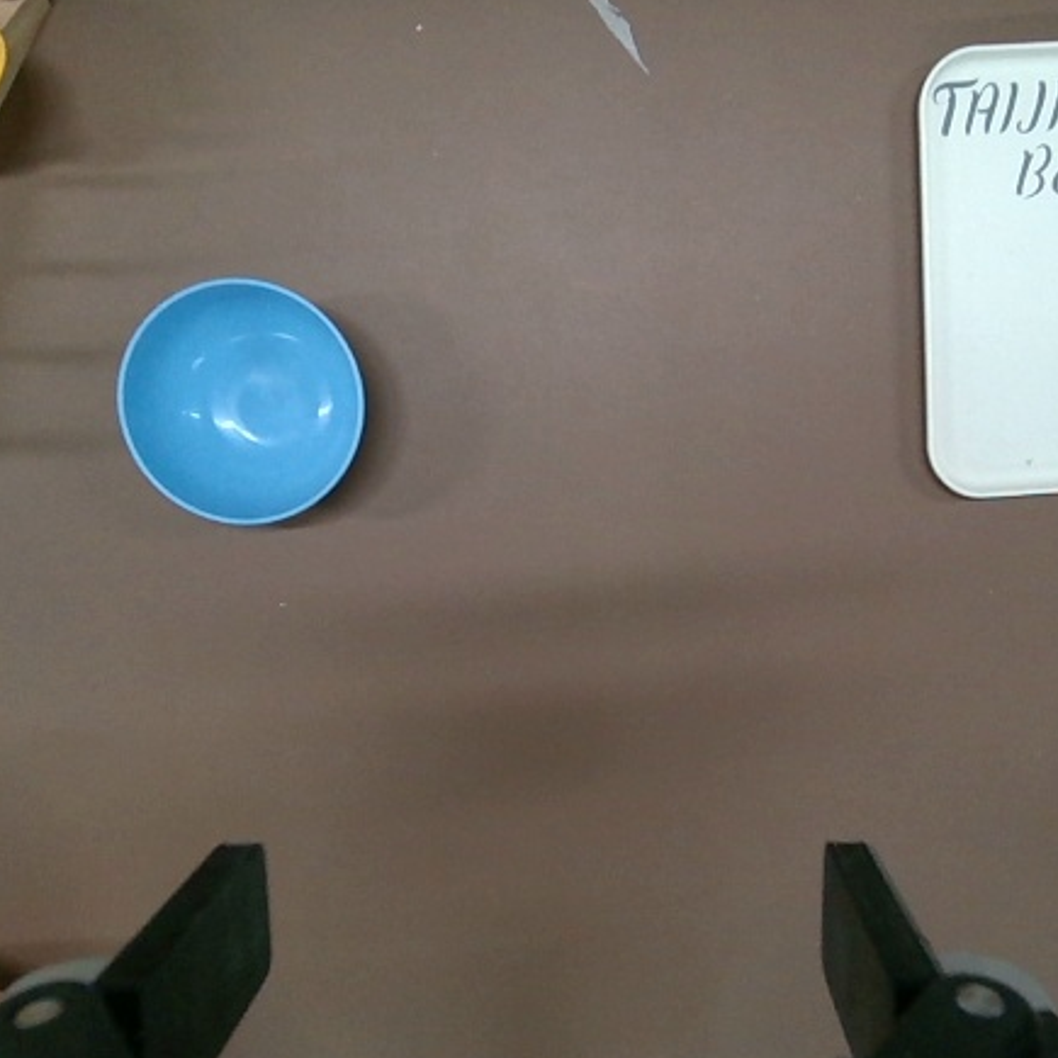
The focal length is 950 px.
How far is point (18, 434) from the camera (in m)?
0.562
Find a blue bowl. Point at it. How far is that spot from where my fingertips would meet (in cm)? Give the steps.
Where the fingertips would meet: at (549, 863), depth ≈ 16.4 cm
Blue bowl: at (242, 385), depth ≈ 55.0 cm
Ahead = object depth − fingertip depth = 55.0 − 16.4 = 38.6 cm
Right of the fingertips ≈ -20.4 cm
Down from the fingertips ≈ -13.4 cm
Straight-line distance = √(ahead² + right² + down²) = √(38.6² + (-20.4)² + (-13.4)²) = 45.7 cm
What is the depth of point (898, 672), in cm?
59.2
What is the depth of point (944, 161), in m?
0.557
